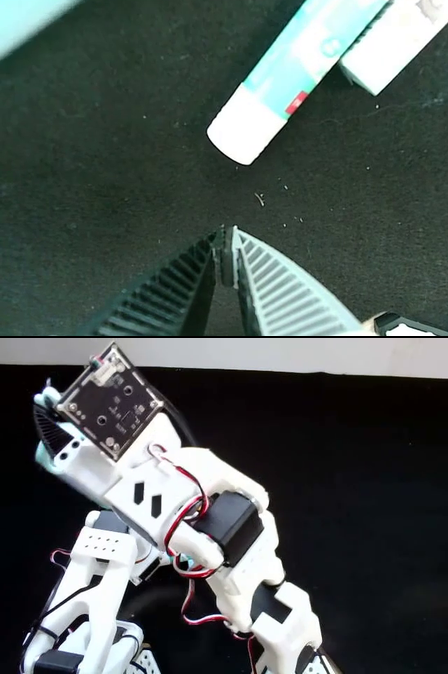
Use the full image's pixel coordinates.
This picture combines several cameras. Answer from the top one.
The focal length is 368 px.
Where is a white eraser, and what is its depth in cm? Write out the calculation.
Position in the image: (408, 32)
Edges: (388, 7), (426, 44)
Size in pixels = √((426 - 388)² + (44 - 7)²) = 53 px
Physical size ≈ 1.8 cm
Depth = focal length × physical size / size in pixels = 368 × 1.8 / 53 = 12.5 cm
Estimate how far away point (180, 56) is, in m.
0.139
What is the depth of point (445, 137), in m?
0.152
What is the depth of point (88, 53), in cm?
13.9
